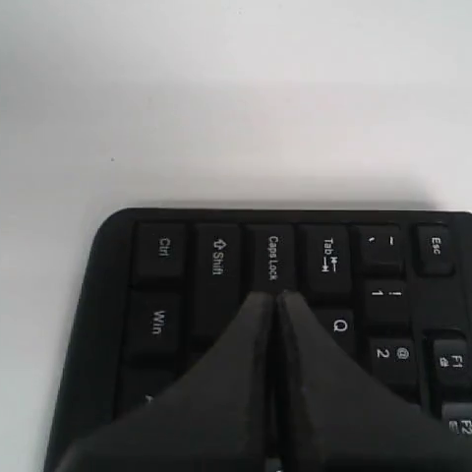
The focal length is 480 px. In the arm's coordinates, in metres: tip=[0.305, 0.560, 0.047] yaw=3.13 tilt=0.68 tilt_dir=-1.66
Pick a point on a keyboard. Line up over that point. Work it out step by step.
Keyboard: pixel (396, 282)
Spot straight below the gripper: (257, 360)
Gap right in the picture ≈ 0.046 m
Gap up in the picture ≈ 0.026 m
Picture right, in the arm's axes = (cos(yaw), sin(yaw)) = (cos(3.13), sin(3.13)) = (-1.000, 0.012)
Picture up, in the arm's axes = (-sin(yaw), cos(yaw)) = (-0.012, -1.000)
Move = gap right * picture right + gap up * picture up = 0.046 * (-1.000, 0.012) + 0.026 * (-0.012, -1.000) = (-0.046, -0.025) m
Target = tip + move = (0.305, 0.560) + (-0.046, -0.025) = (0.259, 0.535) m
Length of the move = sqrt((-0.046)^2 + (-0.025)^2) = 0.052 m
Lined up before moving (within 0.02 m)? 0.052 >= 0.02, so no
